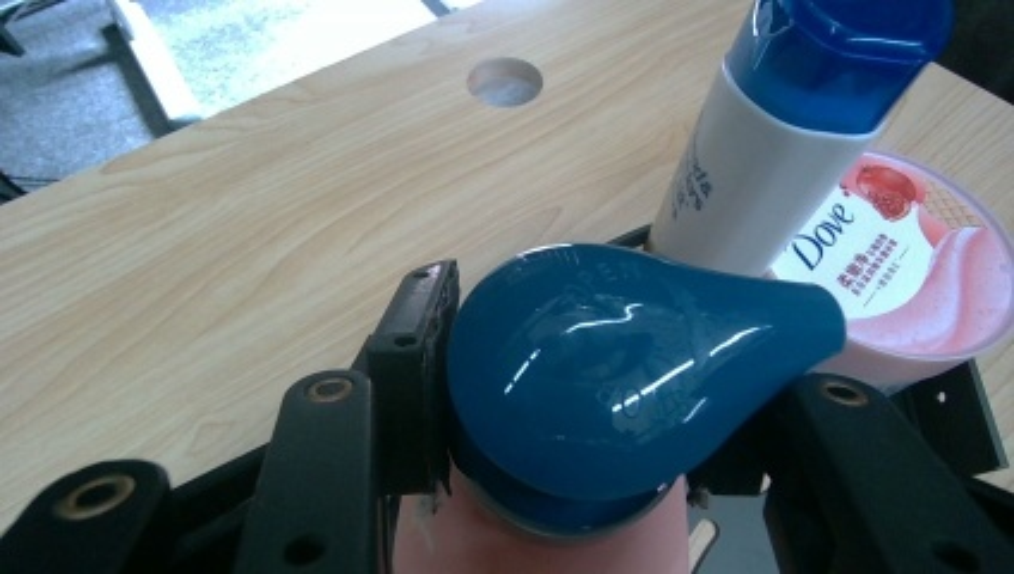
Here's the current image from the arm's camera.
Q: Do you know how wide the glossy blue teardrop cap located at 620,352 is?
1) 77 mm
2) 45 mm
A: 2)
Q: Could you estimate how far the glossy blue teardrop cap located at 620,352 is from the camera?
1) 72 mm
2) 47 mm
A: 1)
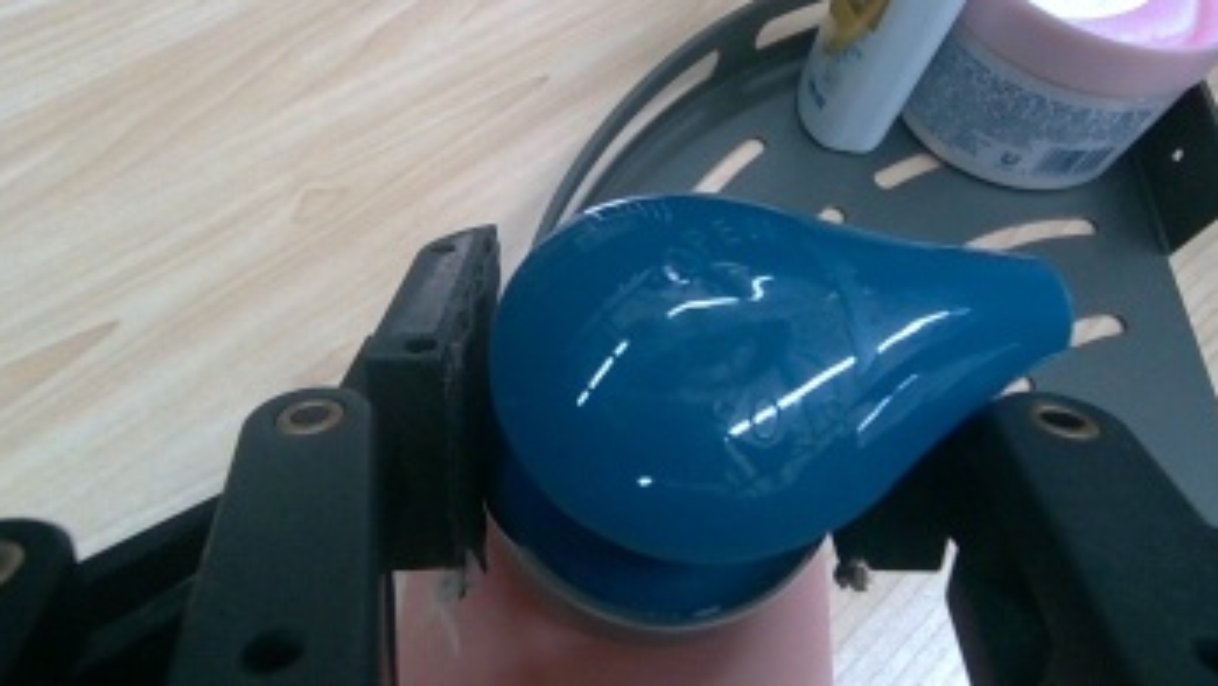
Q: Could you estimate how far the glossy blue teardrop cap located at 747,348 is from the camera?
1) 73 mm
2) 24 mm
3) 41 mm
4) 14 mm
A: 1)
